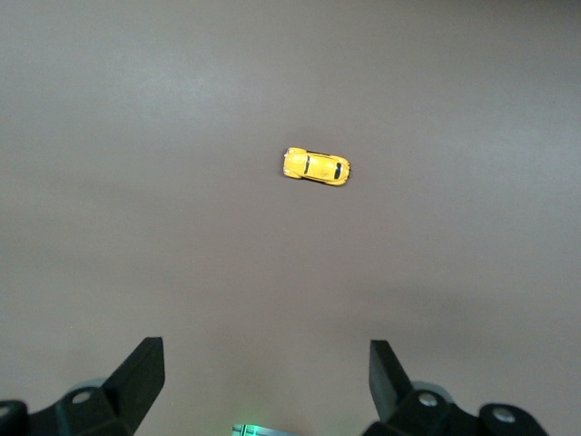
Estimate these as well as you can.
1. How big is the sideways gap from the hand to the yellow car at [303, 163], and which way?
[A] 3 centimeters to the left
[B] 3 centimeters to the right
[B]
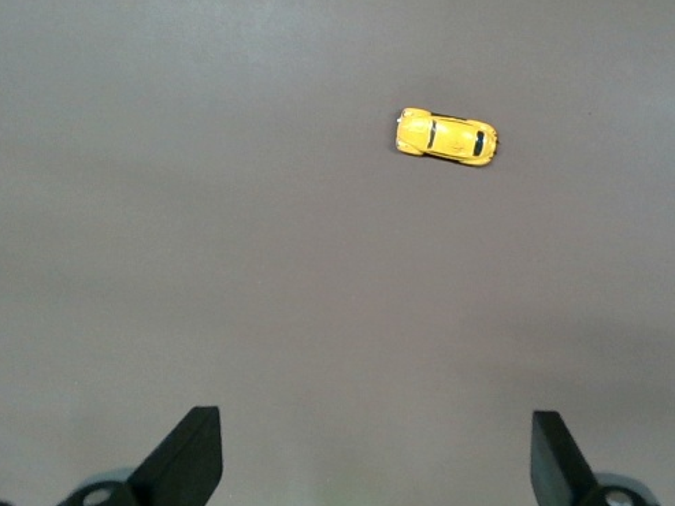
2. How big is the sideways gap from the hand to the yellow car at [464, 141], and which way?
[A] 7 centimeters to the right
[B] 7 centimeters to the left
[A]
